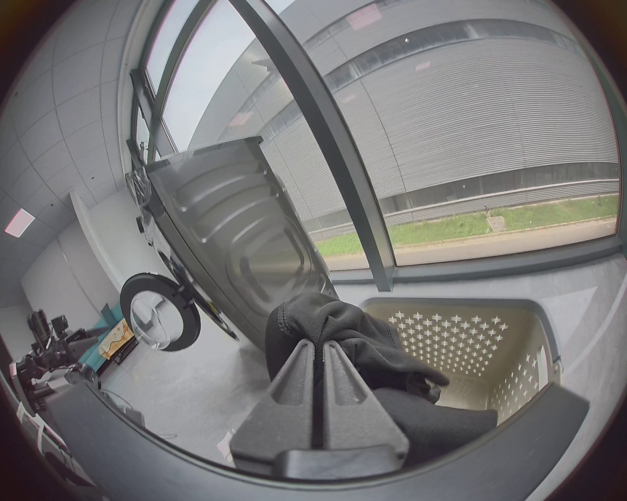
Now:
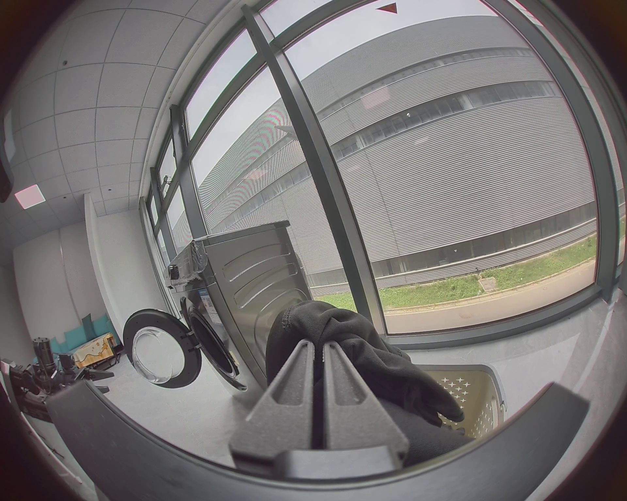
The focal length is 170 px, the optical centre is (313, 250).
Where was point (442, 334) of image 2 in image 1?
[458, 264]
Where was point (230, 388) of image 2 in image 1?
[233, 340]
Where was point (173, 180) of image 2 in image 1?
[149, 144]
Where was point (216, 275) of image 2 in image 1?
[164, 204]
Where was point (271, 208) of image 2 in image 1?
hidden
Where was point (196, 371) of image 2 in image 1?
[196, 329]
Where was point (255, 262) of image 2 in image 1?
[218, 184]
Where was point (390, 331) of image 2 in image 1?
[400, 263]
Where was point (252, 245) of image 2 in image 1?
[211, 164]
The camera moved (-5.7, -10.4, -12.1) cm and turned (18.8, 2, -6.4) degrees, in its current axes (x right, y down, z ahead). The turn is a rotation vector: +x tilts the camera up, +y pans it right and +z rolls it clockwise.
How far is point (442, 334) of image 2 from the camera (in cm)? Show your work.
In image 1: (458, 264)
Lens distortion: too large to triangulate
Estimated depth: about 70.5 cm
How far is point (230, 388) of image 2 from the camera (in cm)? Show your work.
In image 1: (233, 340)
Lens distortion: too large to triangulate
Estimated depth: about 68.0 cm
